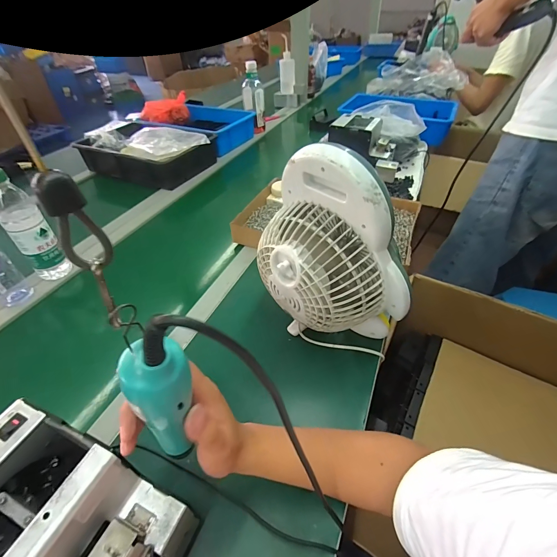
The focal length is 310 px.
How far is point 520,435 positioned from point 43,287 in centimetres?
102.0

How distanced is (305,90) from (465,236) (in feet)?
4.117

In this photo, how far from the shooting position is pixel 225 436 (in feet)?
0.808

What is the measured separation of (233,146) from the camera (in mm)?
1157

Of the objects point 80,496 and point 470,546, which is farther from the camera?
point 80,496

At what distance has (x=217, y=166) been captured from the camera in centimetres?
110.2

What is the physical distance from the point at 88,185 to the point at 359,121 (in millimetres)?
975

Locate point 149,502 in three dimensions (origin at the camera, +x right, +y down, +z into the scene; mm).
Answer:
(-120, 209, 285)

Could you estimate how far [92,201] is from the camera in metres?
1.137

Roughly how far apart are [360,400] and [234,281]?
0.315m

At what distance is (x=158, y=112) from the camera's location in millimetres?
1229

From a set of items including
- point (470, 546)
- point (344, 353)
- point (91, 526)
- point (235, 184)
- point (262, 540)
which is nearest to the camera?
point (470, 546)

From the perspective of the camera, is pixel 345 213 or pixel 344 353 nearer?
pixel 345 213

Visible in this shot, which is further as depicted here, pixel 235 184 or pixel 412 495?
pixel 235 184

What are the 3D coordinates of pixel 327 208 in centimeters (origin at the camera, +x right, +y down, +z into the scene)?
(6.5, -9.2, 40.0)

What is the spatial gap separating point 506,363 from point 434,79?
3.811 ft

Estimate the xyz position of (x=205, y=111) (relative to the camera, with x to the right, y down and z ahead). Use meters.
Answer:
(-0.321, -0.731, 1.336)

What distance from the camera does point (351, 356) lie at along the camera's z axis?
48.7cm

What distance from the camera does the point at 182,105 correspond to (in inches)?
49.34

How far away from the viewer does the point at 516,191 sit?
687 millimetres

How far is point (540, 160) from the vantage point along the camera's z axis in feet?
2.137

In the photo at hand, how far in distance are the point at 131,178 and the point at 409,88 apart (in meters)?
1.216

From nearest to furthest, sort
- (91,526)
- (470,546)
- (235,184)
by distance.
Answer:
(470,546)
(91,526)
(235,184)
